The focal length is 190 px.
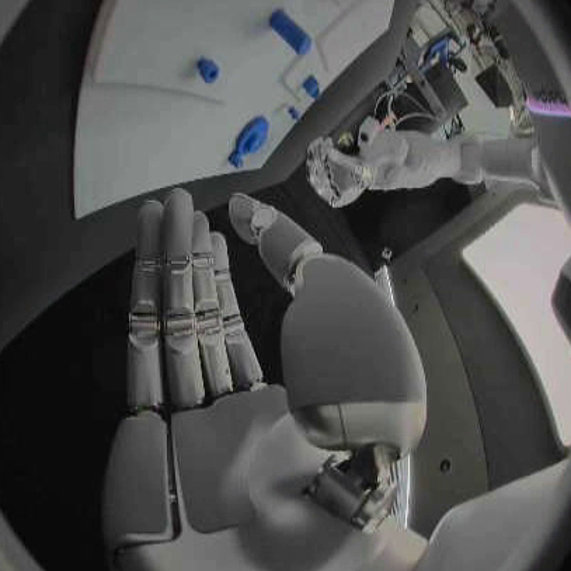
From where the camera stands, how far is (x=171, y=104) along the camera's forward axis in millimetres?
114

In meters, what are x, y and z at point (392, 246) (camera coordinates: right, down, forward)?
(1.303, -0.371, 2.085)

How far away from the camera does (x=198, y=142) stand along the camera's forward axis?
0.594ft

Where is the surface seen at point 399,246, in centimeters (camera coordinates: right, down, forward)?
(138.5, -36.8, 205.1)

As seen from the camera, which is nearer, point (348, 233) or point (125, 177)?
point (125, 177)

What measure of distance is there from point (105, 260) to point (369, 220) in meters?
2.28

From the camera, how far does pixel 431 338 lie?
127.1 centimetres

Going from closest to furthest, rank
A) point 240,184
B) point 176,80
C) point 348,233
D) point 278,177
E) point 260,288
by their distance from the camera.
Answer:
point 176,80 < point 240,184 < point 278,177 < point 260,288 < point 348,233

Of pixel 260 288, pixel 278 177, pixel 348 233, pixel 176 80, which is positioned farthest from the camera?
pixel 348 233

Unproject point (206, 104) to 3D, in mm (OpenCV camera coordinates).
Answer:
(-77, -148, 146)

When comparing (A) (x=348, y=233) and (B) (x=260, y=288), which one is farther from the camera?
(A) (x=348, y=233)

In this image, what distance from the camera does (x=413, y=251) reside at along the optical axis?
6.473 feet

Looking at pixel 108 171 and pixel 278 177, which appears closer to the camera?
pixel 108 171

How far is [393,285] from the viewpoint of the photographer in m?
1.95

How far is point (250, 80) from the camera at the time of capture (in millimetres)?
159

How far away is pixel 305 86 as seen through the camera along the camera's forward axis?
219 millimetres

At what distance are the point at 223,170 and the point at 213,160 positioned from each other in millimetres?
42

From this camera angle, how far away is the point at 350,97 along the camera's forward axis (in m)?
0.43

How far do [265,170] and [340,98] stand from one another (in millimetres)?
260

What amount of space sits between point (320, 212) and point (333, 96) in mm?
1238

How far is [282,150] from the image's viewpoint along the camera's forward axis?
438 millimetres

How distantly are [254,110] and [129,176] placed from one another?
175 mm

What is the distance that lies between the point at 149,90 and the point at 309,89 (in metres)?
0.22
